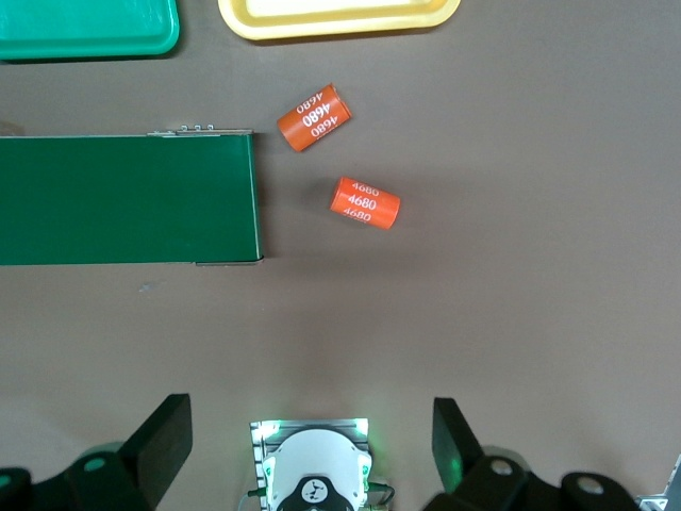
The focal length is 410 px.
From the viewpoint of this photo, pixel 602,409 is twenty-eight inches away.
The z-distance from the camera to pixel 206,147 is eighteen inches.
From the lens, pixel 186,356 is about twenty-five inches away.
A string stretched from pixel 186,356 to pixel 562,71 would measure twenty-six inches.
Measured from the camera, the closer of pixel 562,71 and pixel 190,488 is pixel 562,71.
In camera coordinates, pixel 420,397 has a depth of twenty-seven inches.
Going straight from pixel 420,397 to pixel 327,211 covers fourteen inches.
